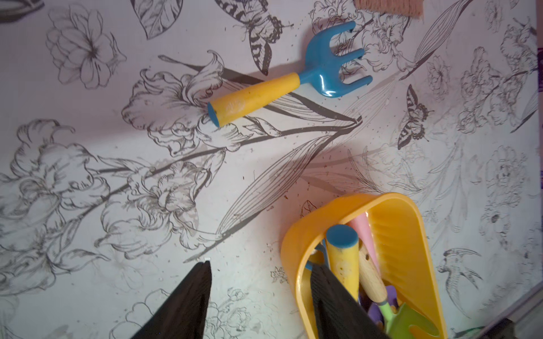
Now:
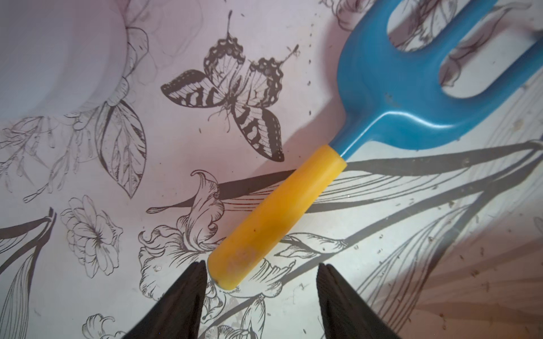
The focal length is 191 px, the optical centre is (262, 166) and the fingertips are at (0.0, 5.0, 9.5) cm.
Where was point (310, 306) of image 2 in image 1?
[252, 163]
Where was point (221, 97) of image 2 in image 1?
[246, 19]
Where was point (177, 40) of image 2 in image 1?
out of view
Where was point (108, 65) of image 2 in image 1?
out of view
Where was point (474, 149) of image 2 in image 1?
[339, 113]
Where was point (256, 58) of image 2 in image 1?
[272, 14]
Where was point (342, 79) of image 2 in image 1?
[308, 52]
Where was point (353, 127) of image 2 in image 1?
[307, 71]
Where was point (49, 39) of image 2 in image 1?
out of view
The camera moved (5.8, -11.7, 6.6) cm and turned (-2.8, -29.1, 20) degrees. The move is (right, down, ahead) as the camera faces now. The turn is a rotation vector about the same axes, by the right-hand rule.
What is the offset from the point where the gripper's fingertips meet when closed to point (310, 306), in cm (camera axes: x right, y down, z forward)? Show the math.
Same point in image 1: (252, 163)
Lens distortion: small
With the camera's turn undone = (252, 163) rotated by (2.8, 29.1, -20) degrees = (351, 138)
Parallax in y = 138 - 306 = -168 px
Pixels from centre = 138 - 166 = -28 px
Depth = (focal length * move down - pixels from centre * move ahead) / parallax = (191 * (-11.7) - (-28) * 6.6) / (-168) = (-2234.7 - (-184.8)) / (-168) = -2049.9 / (-168) = 12.2 cm
Right of the camera ~ 3.0 cm
Down from the camera ~ 8.4 cm
From the fingertips = (right, down, depth) - fingertips = (3.0, 8.4, 12.2) - (0.0, 5.0, 9.5) = (3.0, 3.4, 2.7) cm
Between the fingers? no
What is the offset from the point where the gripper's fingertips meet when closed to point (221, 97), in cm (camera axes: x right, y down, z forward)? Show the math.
Same point in image 1: (246, 19)
Lens distortion: small, but non-square pixels can throw off triangulation
Depth ~ 12.7 cm
Right of the camera ~ -2.8 cm
Down from the camera ~ -4.3 cm
From the fingertips = (right, down, depth) - fingertips = (-2.8, -4.3, 12.7) - (0.0, 5.0, 9.5) = (-2.8, -9.3, 3.2) cm
Between the fingers? no
